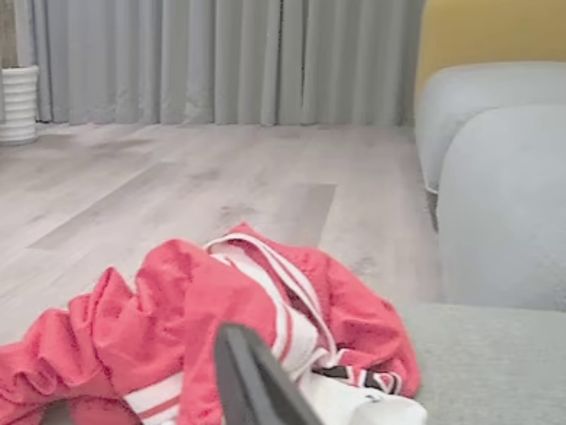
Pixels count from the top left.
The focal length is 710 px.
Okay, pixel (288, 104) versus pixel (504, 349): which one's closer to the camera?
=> Pixel (504, 349)
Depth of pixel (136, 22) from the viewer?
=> 12.8 ft
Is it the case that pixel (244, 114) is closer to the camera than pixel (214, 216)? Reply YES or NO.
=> NO
